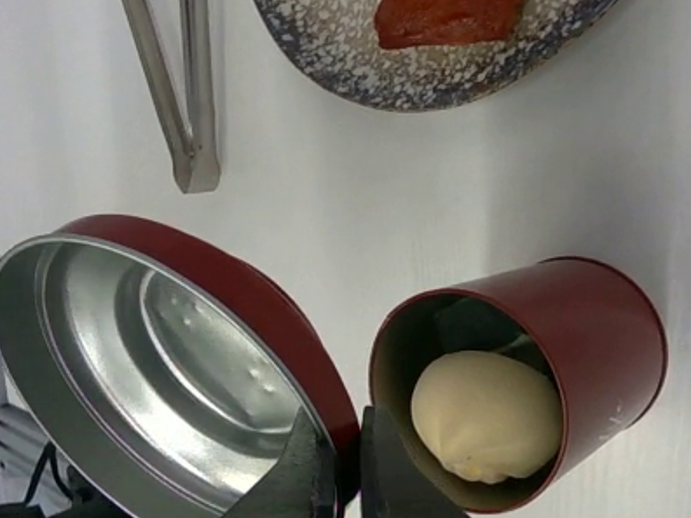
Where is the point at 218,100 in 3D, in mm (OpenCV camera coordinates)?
(-84, -104, 467)

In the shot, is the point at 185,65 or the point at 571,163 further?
the point at 185,65

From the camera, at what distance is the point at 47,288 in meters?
0.15

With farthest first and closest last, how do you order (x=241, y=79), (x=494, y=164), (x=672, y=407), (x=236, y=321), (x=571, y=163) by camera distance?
(x=241, y=79), (x=494, y=164), (x=571, y=163), (x=672, y=407), (x=236, y=321)

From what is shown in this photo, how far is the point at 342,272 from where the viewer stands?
0.41 m

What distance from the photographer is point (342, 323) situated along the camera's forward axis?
41.3cm

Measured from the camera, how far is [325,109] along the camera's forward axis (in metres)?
0.40

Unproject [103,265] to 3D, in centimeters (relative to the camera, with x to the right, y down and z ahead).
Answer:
(-5.2, 0.2, 14.7)

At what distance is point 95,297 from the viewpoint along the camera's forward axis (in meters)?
0.15

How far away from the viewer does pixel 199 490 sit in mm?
167

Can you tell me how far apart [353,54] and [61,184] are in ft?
1.22

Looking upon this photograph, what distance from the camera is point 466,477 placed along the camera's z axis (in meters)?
0.25

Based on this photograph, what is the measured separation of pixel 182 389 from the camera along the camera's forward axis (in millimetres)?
166

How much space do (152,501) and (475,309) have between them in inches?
5.67

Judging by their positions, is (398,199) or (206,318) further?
(398,199)

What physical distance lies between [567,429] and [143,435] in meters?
0.13

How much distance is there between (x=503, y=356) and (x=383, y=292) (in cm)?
14.5

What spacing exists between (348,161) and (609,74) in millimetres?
153

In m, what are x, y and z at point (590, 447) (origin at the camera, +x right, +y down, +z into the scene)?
(0.088, 0.068, 0.239)

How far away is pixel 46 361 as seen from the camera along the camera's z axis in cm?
15.6

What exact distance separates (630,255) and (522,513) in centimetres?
14.5

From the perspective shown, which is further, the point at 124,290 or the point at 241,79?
the point at 241,79

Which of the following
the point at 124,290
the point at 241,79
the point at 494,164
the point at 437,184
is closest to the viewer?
the point at 124,290
